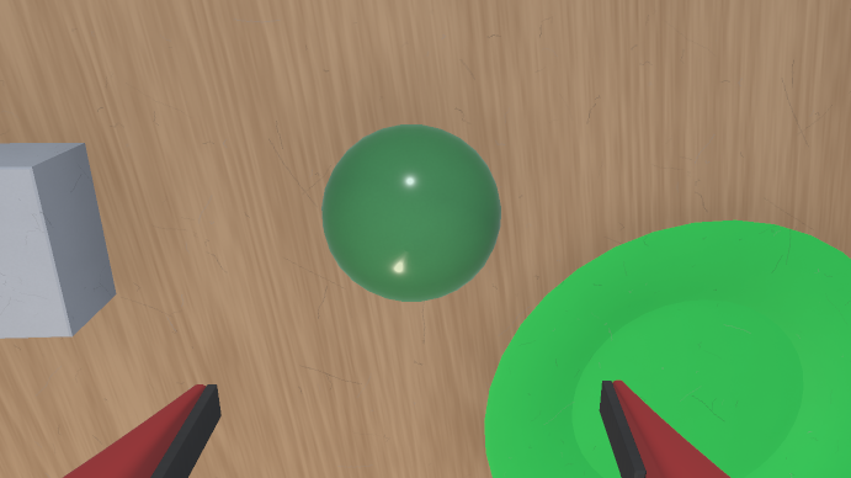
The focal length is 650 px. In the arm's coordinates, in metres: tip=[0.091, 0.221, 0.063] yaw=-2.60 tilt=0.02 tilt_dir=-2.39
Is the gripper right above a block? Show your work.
Block: at (33, 242)
Going straight down, the gripper lands at: (421, 275)
Error right in the picture ~ -0.141 m
Error up in the picture ~ 0.003 m
Picture right, in the arm's axes = (cos(yaw), sin(yaw)) = (cos(-2.60), sin(-2.60)) = (-0.857, -0.516)
Picture up, in the arm's axes = (-sin(yaw), cos(yaw)) = (0.516, -0.857)
Move = error right * picture right + error up * picture up = -0.141 * (-0.857, -0.516) + 0.003 * (0.516, -0.857) = (0.122, 0.070) m
New position = tip + move = (0.091, 0.221) + (0.122, 0.070) = (0.213, 0.291) m
Length of the move = sqrt(0.122**2 + 0.070**2) = 0.141 m
Lined up (within 0.02 m)? 0.141 >= 0.02, so no
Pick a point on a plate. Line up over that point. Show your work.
Plate: at (711, 362)
Going straight down, the gripper lands at: (421, 275)
Error right in the picture ~ 0.137 m
Error up in the picture ~ -0.077 m
Picture right, in the arm's axes = (cos(yaw), sin(yaw)) = (cos(-2.60), sin(-2.60)) = (-0.857, -0.516)
Picture up, in the arm's axes = (-sin(yaw), cos(yaw)) = (0.516, -0.857)
Move = error right * picture right + error up * picture up = 0.137 * (-0.857, -0.516) + (-0.077) * (0.516, -0.857) = (-0.157, -0.005) m
New position = tip + move = (0.091, 0.221) + (-0.157, -0.005) = (-0.066, 0.216) m
Length of the move = sqrt((-0.157)**2 + (-0.005)**2) = 0.157 m
Already lined up (within 0.02 m)? 0.157 >= 0.02, so no
